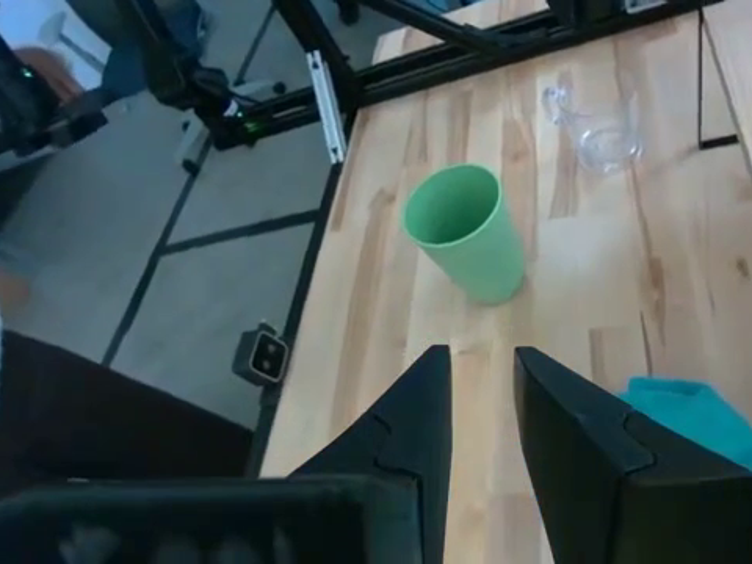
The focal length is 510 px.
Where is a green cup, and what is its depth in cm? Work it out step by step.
Position in the image: (456, 218)
Endpoints: (425, 180), (523, 278)
Apparent size = sqrt((523 - 425)^2 + (278 - 180)^2) = 139 px
Actual size ≈ 12.8 cm
Distance from the camera = focal length * actual size / apparent size = 510 * 12.8 / 139 = 47.0 cm
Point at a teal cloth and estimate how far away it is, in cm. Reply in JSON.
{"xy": [683, 404], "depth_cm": 33.3}
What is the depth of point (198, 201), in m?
2.463
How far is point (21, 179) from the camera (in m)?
3.563
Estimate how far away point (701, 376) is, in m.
0.386
